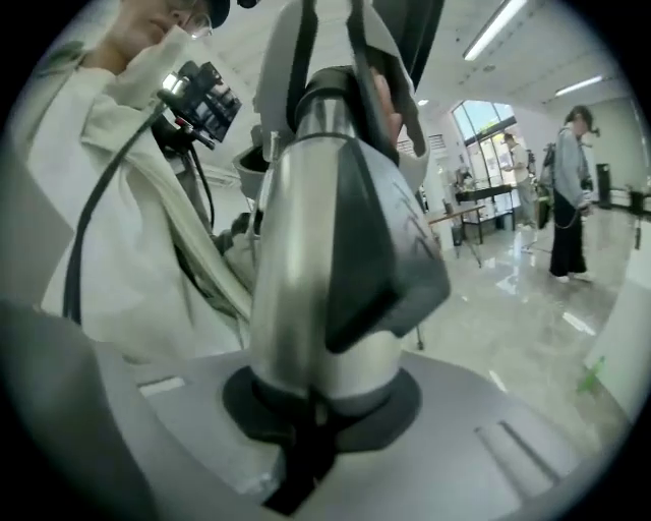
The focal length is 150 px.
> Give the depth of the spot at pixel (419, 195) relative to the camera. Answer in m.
2.502 metres
